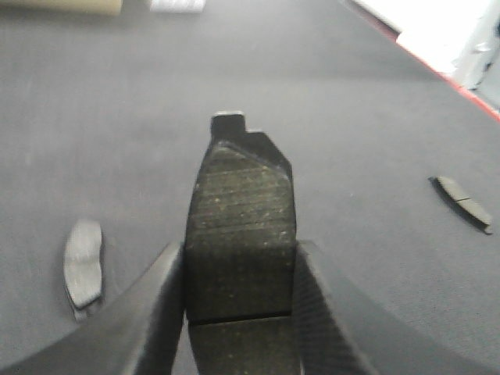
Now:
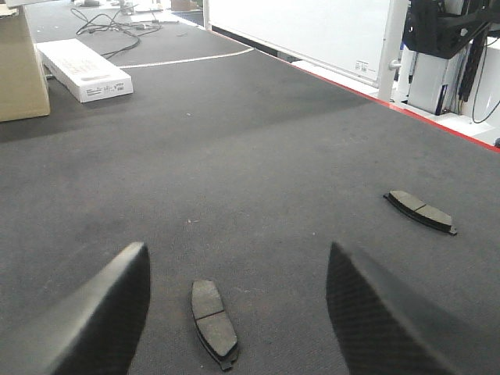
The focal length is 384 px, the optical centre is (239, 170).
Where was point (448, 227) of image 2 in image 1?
[485, 226]
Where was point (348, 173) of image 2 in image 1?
[400, 146]
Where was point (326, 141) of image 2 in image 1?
[386, 108]
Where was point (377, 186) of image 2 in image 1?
[426, 167]
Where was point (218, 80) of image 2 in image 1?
[290, 17]
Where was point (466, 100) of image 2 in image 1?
out of view
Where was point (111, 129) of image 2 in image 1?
[177, 40]
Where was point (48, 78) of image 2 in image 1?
out of view
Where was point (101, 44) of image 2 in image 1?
out of view
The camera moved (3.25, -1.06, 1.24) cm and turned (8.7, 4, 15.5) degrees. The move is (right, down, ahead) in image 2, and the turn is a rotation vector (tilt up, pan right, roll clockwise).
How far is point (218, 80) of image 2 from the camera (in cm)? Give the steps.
Same point in image 1: (290, 17)
Lens distortion: small
Without the rotation = (290, 17) rotated by (-8.7, -4, -15.5) degrees = (229, 77)
Shift in x = 229 − 218 = 11 px
Pixels from centre = 229 − 239 = -10 px
Depth = (focal length × move right − pixels from centre × move ahead) ÷ shift = (384 × 3.25 − (-10) × 1.24) ÷ 11 = (1248 − (-12.4)) ÷ 11 = 1260.4 ÷ 11 = 114.6 cm
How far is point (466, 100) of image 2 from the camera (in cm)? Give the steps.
Same point in image 1: out of view, so can't triangulate
Depth ≈ 156.3 cm
